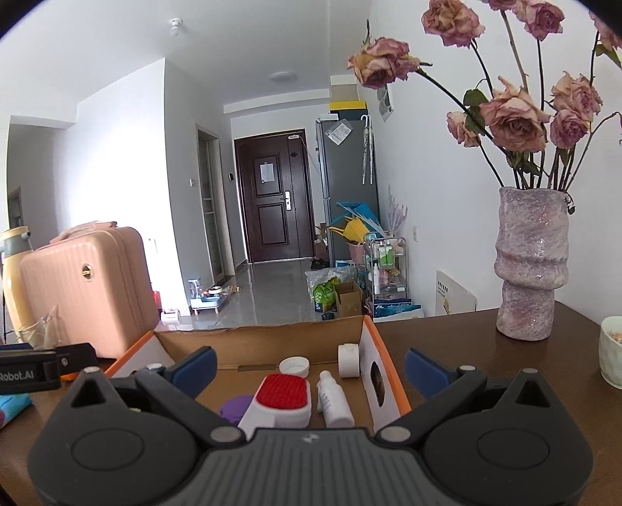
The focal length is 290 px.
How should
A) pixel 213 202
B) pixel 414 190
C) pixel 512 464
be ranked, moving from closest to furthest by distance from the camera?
pixel 512 464
pixel 414 190
pixel 213 202

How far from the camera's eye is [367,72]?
0.774ft

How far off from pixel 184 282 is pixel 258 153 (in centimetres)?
268.9

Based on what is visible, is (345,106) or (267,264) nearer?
(345,106)

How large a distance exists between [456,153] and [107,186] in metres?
3.110

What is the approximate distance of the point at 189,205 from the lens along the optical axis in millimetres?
2888

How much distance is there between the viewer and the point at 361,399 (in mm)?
323

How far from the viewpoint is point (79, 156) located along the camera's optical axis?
7.471ft

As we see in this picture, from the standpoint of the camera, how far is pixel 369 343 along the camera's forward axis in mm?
349

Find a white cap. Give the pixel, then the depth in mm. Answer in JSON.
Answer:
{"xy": [294, 367], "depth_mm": 380}

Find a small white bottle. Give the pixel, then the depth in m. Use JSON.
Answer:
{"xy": [334, 401], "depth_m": 0.285}

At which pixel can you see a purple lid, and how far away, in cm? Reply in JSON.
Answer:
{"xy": [233, 409], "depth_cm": 29.6}

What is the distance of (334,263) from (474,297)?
2.134m

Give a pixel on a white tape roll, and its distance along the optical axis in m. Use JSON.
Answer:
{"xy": [349, 360], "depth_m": 0.347}

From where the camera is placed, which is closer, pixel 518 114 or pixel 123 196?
pixel 518 114

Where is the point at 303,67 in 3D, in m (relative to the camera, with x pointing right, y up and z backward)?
(-0.117, 2.659, -2.883)

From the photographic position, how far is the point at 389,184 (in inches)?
88.72

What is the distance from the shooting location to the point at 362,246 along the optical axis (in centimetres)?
247.3

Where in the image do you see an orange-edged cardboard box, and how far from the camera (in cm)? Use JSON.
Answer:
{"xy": [383, 364], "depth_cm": 28.2}

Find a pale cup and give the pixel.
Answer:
(610, 350)

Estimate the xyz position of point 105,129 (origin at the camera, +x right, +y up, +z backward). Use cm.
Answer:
(-223.1, 163.5, -220.0)

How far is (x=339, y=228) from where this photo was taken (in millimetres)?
2797

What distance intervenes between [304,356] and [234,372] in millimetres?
108
